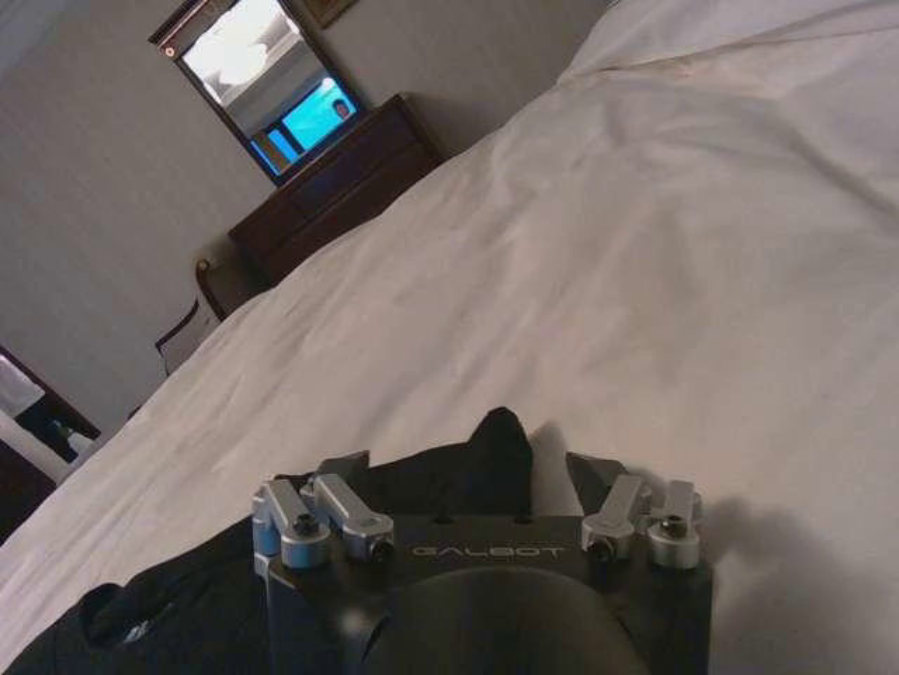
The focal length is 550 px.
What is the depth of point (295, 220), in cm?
286.0
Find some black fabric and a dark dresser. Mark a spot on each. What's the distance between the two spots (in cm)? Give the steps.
Black fabric: at (188, 615), depth ~ 29.3 cm
Dark dresser: at (388, 151), depth ~ 269.6 cm
Offset in the image plane ~ 108.9 cm
Depth offset = 269.6 - 29.3 = 240.3 cm
Straight-line distance = sqrt(offset in the image plane**2 + depth offset**2) = sqrt(108.9**2 + 240.3**2) = 263.8 cm
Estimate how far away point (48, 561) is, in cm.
57.4
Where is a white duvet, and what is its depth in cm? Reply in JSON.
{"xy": [653, 267], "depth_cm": 28.8}
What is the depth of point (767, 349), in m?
0.19
